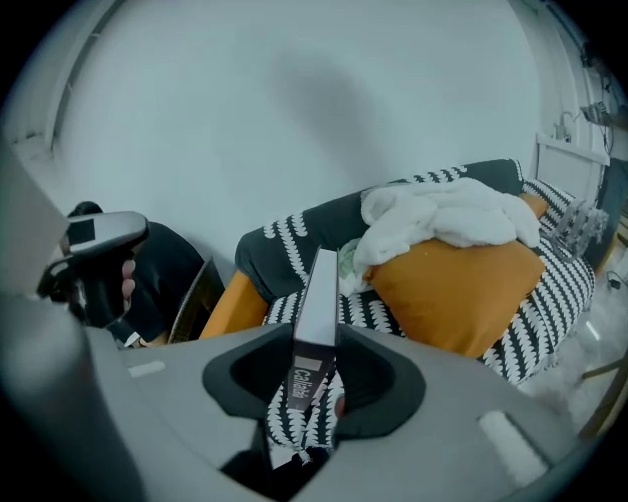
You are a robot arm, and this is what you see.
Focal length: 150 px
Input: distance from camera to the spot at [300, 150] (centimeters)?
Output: The range from the camera to the spot at [300, 150] is 46.6 centimeters.
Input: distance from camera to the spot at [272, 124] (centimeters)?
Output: The range from the camera to the spot at [272, 124] is 41.7 centimeters.
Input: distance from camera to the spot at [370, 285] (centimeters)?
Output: The range from the camera to the spot at [370, 285] is 46.7 centimeters.
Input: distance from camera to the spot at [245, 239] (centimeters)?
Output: The range from the camera to the spot at [245, 239] is 61.8 centimeters.
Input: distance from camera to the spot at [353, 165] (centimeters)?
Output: The range from the camera to the spot at [353, 165] is 48.7 centimeters.
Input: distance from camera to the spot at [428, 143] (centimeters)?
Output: The range from the camera to the spot at [428, 143] is 41.4 centimeters.
